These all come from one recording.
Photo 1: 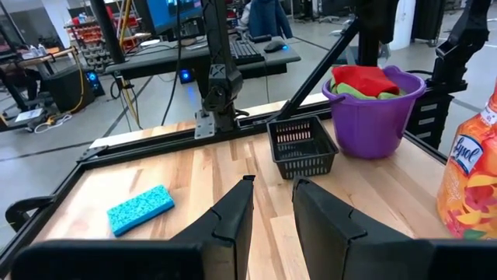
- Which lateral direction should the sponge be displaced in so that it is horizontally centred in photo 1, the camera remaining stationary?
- right
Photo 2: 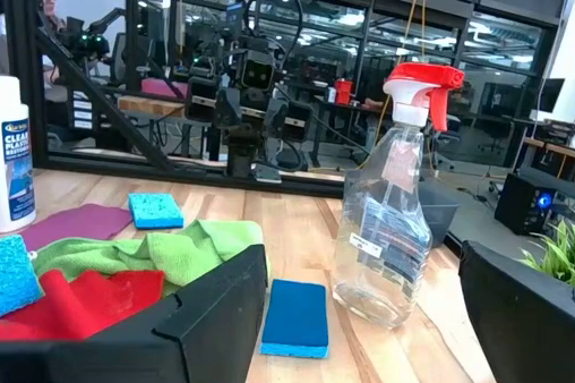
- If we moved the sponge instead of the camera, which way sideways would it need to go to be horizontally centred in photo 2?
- right
